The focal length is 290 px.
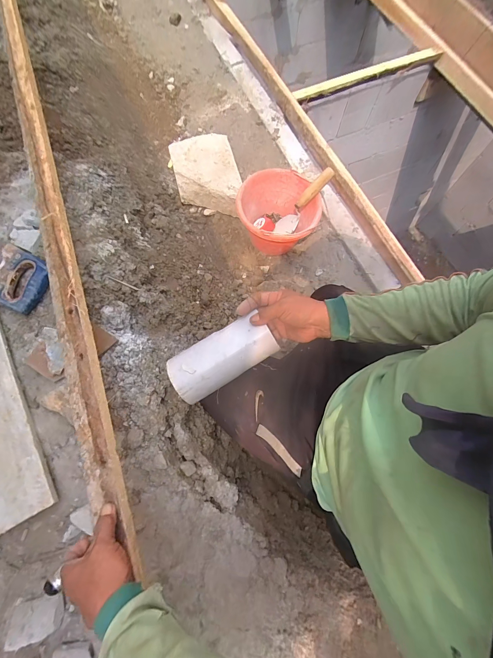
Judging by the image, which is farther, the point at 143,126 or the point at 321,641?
the point at 143,126

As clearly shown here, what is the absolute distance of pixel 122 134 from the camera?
41.18 inches

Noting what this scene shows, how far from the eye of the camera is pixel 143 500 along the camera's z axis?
1.871 feet

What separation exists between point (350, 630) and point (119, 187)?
1.13 meters

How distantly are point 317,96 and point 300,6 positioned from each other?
3.295ft

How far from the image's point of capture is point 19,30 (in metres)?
0.89

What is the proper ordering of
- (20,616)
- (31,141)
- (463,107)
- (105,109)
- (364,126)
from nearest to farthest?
(20,616) < (31,141) < (105,109) < (364,126) < (463,107)

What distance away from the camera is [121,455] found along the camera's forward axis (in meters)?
0.57

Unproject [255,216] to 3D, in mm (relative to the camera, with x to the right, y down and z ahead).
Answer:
(33, -386, 997)

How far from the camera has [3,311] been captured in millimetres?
649

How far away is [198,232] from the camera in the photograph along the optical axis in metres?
0.96

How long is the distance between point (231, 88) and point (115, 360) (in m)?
1.16

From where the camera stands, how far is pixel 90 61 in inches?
43.99

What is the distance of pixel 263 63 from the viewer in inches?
43.03

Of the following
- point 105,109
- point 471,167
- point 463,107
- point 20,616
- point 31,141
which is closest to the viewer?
point 20,616

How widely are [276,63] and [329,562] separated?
2.55 m

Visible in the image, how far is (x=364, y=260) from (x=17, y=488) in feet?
3.39

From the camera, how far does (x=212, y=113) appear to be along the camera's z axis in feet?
3.68

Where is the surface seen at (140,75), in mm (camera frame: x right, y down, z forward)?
(-417, -991, 1138)

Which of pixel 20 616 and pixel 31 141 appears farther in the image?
pixel 31 141

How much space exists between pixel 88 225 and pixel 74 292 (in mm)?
255

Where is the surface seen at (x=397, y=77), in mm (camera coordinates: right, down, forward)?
(624, -1040, 1202)

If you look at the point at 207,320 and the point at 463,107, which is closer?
the point at 207,320
